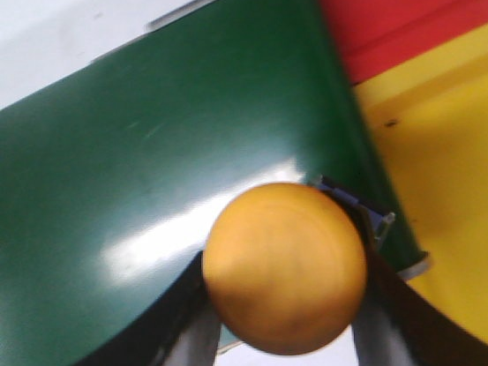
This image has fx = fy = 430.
Measured across, the yellow button comes to 1.4 inches.
Of the yellow button and the yellow tray at (476, 209), the more remote from the camera is the yellow tray.
The vector from the yellow button at (284, 266) to the yellow tray at (476, 209) has a length of 7.6 inches.
